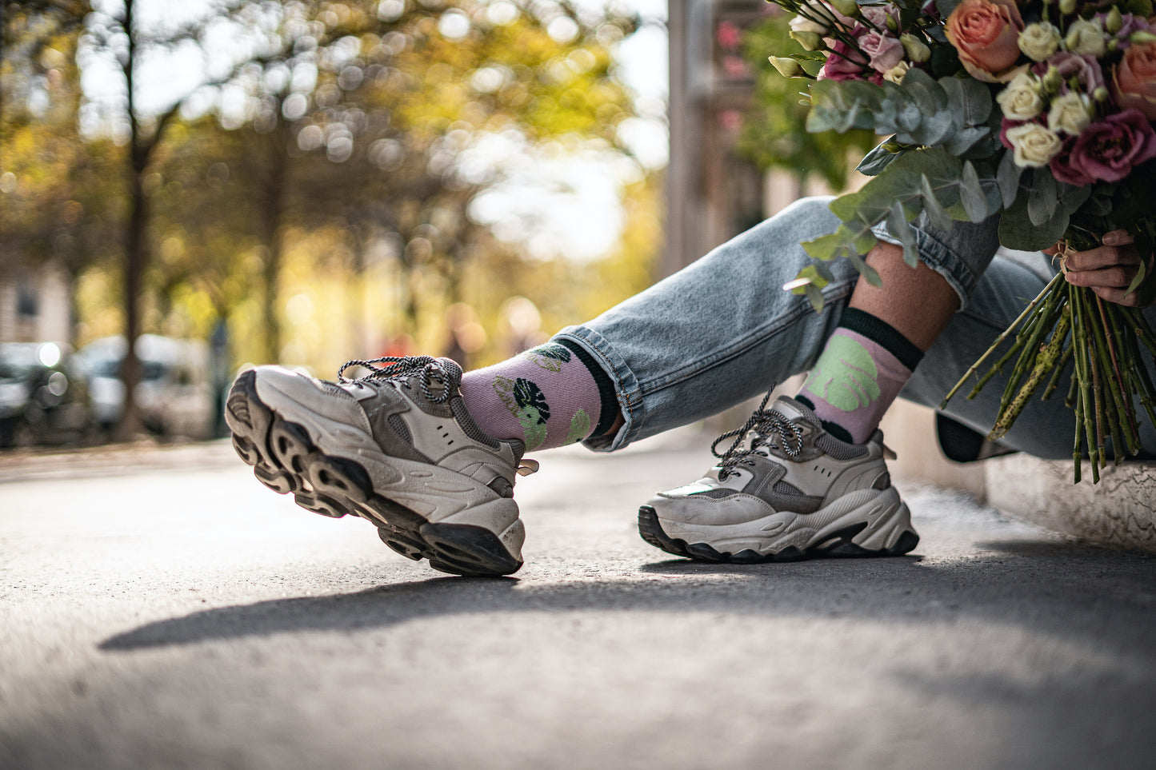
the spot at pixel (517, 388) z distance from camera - 57 in
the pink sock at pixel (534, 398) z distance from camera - 57 in
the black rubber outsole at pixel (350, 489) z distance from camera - 52 in
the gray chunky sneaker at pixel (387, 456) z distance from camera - 53 in
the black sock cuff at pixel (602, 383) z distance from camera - 58 in
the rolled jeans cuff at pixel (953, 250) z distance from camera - 58 in
